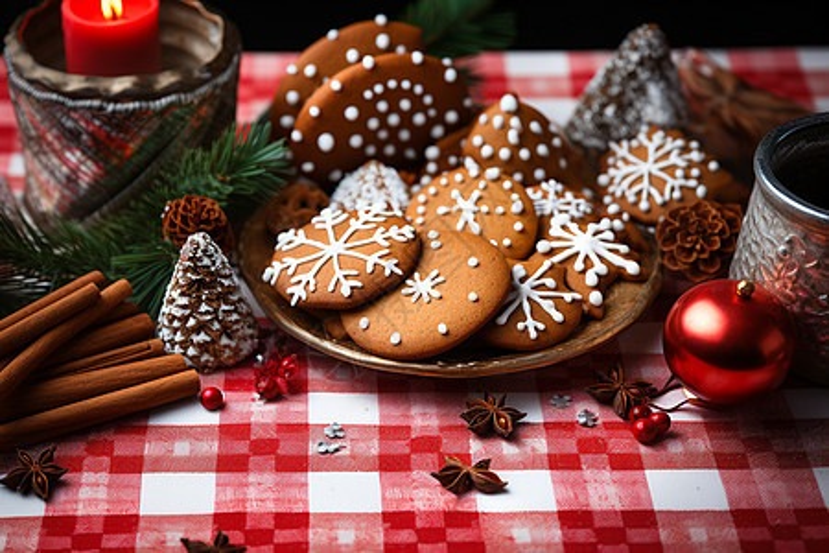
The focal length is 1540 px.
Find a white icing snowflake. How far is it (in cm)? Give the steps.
Location: (338, 251)
Opposite edges: (262, 277), (409, 225)
Size in pixels = √((409 − 262)² + (277 − 225)²) = 156 px
Real size ≈ 7.4 cm
Depth = focal length × real size / size in pixels = 1540 × 7.4 / 156 = 73.1 cm
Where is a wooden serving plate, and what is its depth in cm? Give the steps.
Location: (459, 358)
Opposite edges: (260, 303), (629, 325)
Size in pixels = √((629 − 260)² + (325 − 303)²) = 370 px
Real size ≈ 17.5 cm
Depth = focal length × real size / size in pixels = 1540 × 17.5 / 370 = 72.8 cm
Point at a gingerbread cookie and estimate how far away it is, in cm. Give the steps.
Location: (378, 115)
Opposite edges: (291, 150), (463, 80)
Size in pixels = √((463 − 291)² + (150 − 80)²) = 186 px
Real size ≈ 9.6 cm
Depth = focal length × real size / size in pixels = 1540 × 9.6 / 186 = 79.5 cm
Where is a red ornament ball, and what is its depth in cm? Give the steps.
Location: (728, 341)
Opposite edges: (665, 329), (793, 352)
Size in pixels = √((793 − 665)² + (352 − 329)²) = 130 px
Real size ≈ 5.8 cm
Depth = focal length × real size / size in pixels = 1540 × 5.8 / 130 = 68.7 cm
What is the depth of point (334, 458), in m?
0.70
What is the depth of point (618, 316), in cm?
73.1
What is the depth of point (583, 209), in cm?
77.1
